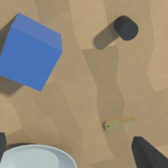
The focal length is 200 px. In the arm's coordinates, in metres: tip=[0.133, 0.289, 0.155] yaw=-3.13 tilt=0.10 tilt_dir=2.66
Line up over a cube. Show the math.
Cube: pixel (29, 53)
Where the gripper would land: (59, 29)
Error right in the picture ≈ -0.028 m
Error up in the picture ≈ -0.006 m
Picture right, in the arm's axes = (cos(yaw), sin(yaw)) = (cos(-3.13), sin(-3.13)) = (-1.000, -0.012)
Picture up, in the arm's axes = (-sin(yaw), cos(yaw)) = (0.012, -1.000)
Move = error right × picture right + error up × picture up = -0.028 × (-1.000, -0.012) + (-0.006) × (0.012, -1.000) = (0.028, 0.006) m
Goal = tip + move = (0.133, 0.289) + (0.028, 0.006) = (0.161, 0.295) m
Length of the move = √(0.028² + 0.006²) = 0.029 m
Lined up to begin with (within 0.02 m)? 0.029 ≥ 0.02, so no
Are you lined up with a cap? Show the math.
Cap: pixel (126, 27)
Where the gripper would land: (59, 29)
Error right in the picture ≈ 0.066 m
Error up in the picture ≈ 0.009 m
Picture right, in the arm's axes = (cos(yaw), sin(yaw)) = (cos(-3.13), sin(-3.13)) = (-1.000, -0.012)
Picture up, in the arm's axes = (-sin(yaw), cos(yaw)) = (0.012, -1.000)
Move = error right × picture right + error up × picture up = 0.066 × (-1.000, -0.012) + 0.009 × (0.012, -1.000) = (-0.066, -0.010) m
Goal = tip + move = (0.133, 0.289) + (-0.066, -0.010) = (0.067, 0.279) m
Length of the move = √((-0.066)² + (-0.010)²) = 0.067 m
Lined up (within 0.02 m)? 0.067 ≥ 0.02, so no
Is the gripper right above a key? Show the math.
Key: pixel (116, 123)
Where the gripper would land: (59, 29)
Error right in the picture ≈ 0.087 m
Error up in the picture ≈ -0.140 m
Picture right, in the arm's axes = (cos(yaw), sin(yaw)) = (cos(-3.13), sin(-3.13)) = (-1.000, -0.012)
Picture up, in the arm's axes = (-sin(yaw), cos(yaw)) = (0.012, -1.000)
Move = error right × picture right + error up × picture up = 0.087 × (-1.000, -0.012) + (-0.140) × (0.012, -1.000) = (-0.089, 0.139) m
Goal = tip + move = (0.133, 0.289) + (-0.089, 0.139) = (0.044, 0.428) m
Length of the move = √((-0.089)² + 0.139²) = 0.165 m
Lined up (within 0.02 m)? 0.165 ≥ 0.02, so no
